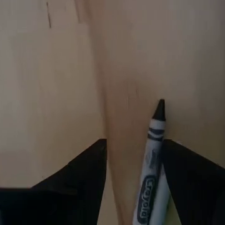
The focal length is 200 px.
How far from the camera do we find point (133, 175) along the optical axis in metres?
0.119

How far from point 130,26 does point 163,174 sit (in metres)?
0.084

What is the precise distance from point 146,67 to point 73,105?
4.7 cm

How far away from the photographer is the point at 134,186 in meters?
0.119

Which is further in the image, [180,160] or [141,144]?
[141,144]

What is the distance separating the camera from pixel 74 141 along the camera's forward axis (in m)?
0.120

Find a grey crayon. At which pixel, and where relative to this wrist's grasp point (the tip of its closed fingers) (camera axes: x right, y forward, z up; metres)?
[150,168], offset (0.008, 0.003, -0.011)

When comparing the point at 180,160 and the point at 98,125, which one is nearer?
the point at 180,160

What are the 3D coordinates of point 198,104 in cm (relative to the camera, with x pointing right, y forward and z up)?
(4.9, 11.3, 0.4)

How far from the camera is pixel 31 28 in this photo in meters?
0.116

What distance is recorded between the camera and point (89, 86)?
11.7 cm

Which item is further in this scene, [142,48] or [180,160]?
[142,48]

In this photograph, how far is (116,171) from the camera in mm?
119

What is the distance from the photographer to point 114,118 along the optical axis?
11.7 centimetres

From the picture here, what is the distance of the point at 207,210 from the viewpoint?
6.4 cm

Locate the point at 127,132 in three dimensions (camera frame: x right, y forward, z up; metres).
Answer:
(0.009, 0.117, -0.012)

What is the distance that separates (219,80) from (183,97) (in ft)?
0.073
